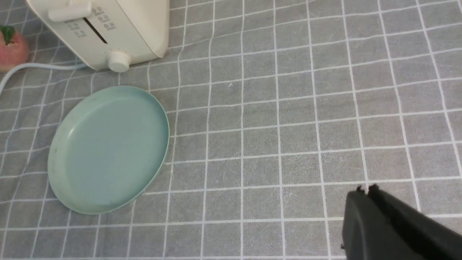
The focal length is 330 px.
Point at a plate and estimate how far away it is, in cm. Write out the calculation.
Position in the image: (108, 148)
Opposite edges: (64, 204), (151, 95)
Size in the image = sqrt((151 - 64)**2 + (204 - 95)**2) = 139 px
Real size ~ 19.2 cm
Distance from the camera = focal length * real size / size in the image = 330 * 19.2 / 139 = 45.6 cm
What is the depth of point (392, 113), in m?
0.40
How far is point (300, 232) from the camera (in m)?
0.37
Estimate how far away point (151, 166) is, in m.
0.45
